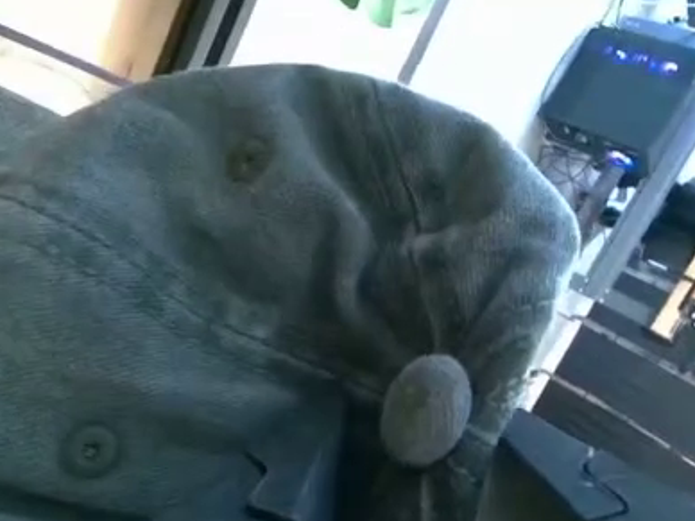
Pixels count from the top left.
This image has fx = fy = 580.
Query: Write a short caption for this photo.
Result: A wrinkled cloth cap seen up close in a bright indoor space.
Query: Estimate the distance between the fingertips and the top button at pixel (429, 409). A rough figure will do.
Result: 3 cm
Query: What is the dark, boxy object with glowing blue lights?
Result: It is an electronic device, possibly a router or modem.
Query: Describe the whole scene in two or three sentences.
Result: A greyish-green fabric cap fills much of the view, with dark gripper parts visible at the bottom edge. Behind it, a dark electronic device with glowing blue lights and some cables sits at the upper right, near bright white areas.
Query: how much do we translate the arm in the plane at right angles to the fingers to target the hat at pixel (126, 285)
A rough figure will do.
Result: 5 cm left, 2 cm up
